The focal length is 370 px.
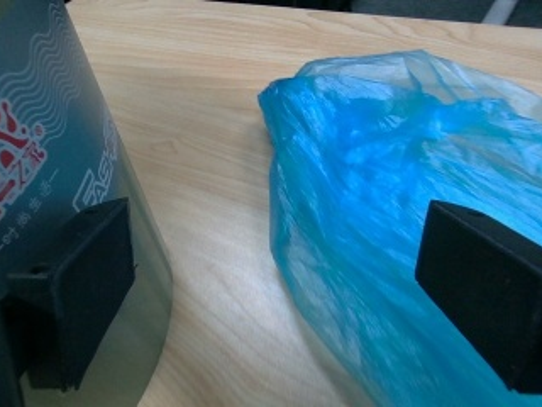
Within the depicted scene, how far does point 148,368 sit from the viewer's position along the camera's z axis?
0.137 metres

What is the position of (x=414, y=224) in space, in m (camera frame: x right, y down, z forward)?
(0.054, 0.008, 0.146)

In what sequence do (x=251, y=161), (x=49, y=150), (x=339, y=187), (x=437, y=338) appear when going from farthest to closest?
(x=251, y=161)
(x=339, y=187)
(x=437, y=338)
(x=49, y=150)

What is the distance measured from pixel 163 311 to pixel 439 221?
10.6 centimetres

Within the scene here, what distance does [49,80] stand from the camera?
68 millimetres

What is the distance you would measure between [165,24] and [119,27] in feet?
0.172

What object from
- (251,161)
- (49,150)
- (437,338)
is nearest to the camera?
(49,150)

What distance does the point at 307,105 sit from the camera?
176mm

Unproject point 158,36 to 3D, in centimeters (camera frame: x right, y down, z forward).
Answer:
(-10.6, -15.6, 33.5)

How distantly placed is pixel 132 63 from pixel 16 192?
0.279 metres

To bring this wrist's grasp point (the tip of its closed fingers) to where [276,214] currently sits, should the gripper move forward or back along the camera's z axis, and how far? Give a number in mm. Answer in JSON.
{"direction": "forward", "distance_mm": 49}

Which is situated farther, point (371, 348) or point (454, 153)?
point (454, 153)

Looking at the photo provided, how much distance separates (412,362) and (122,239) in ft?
0.307

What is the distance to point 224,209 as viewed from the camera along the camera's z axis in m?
0.192

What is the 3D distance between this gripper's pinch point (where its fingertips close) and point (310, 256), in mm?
38

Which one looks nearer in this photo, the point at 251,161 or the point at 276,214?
the point at 276,214

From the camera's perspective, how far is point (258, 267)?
0.549ft

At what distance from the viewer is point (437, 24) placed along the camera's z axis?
0.279m

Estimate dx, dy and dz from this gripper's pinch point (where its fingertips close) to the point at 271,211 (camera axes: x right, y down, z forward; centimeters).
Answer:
(0.1, -0.3, 5.2)

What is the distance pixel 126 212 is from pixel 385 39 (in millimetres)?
254

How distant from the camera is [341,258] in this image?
140 mm

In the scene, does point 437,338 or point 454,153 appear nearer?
point 437,338

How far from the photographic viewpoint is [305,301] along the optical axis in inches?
5.39

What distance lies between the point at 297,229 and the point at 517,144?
3.80 inches

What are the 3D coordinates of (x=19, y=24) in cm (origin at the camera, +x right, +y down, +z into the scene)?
(-4.4, -3.1, 6.0)

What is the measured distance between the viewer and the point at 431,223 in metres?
0.096

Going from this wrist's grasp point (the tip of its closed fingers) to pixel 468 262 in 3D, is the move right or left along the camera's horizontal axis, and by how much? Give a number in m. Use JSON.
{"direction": "right", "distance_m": 0.044}
